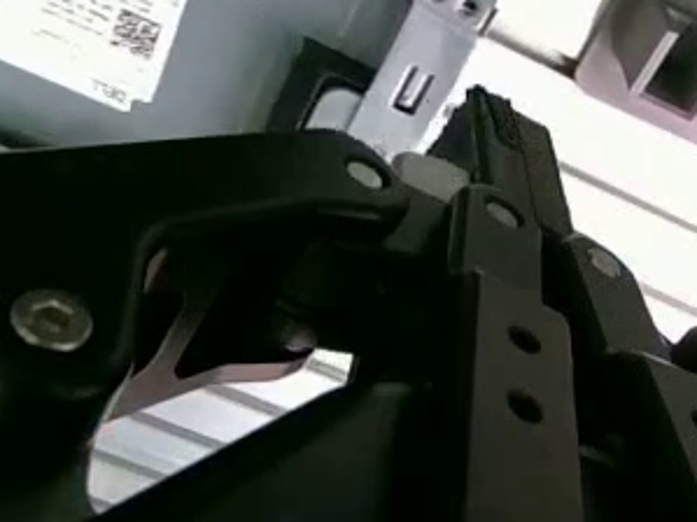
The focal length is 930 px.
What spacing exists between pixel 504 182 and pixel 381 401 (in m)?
0.053

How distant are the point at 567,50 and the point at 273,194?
0.286 metres

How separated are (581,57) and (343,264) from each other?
0.918 ft

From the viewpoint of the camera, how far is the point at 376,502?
0.079m

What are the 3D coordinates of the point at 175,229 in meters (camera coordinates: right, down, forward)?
(-0.017, -0.003, 0.096)

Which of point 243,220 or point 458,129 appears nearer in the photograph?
point 243,220

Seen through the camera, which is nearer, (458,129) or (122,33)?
(458,129)

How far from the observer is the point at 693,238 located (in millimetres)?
409

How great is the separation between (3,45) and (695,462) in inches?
7.42

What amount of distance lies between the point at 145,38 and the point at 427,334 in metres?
0.134

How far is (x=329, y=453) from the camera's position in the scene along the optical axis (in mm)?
82

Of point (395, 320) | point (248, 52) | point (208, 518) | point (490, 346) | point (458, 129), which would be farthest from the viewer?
point (248, 52)

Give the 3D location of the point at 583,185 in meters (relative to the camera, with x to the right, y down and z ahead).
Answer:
(0.104, -0.033, 0.399)

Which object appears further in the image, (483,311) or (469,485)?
(483,311)

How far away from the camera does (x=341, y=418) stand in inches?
3.39

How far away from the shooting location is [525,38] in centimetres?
36.5

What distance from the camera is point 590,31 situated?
35.9cm

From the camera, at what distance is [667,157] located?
15.20 inches

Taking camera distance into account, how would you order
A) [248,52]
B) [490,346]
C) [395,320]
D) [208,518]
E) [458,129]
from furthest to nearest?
1. [248,52]
2. [458,129]
3. [395,320]
4. [490,346]
5. [208,518]

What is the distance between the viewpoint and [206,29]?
0.212 metres

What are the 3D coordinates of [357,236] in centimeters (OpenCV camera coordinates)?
(0.1, -0.3, 11.4)

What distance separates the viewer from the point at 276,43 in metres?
0.212
